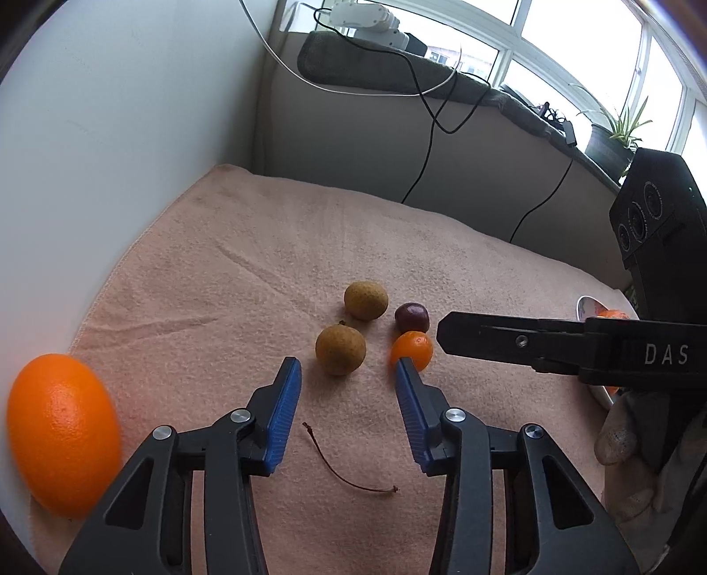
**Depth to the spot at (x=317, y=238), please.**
22.1 cm

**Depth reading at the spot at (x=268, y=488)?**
9.4 cm

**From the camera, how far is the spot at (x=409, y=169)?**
39.0 cm

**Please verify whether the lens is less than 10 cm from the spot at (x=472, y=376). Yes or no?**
no

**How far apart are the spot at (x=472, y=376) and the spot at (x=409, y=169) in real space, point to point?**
33.8 cm

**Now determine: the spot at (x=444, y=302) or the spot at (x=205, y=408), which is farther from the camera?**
the spot at (x=444, y=302)

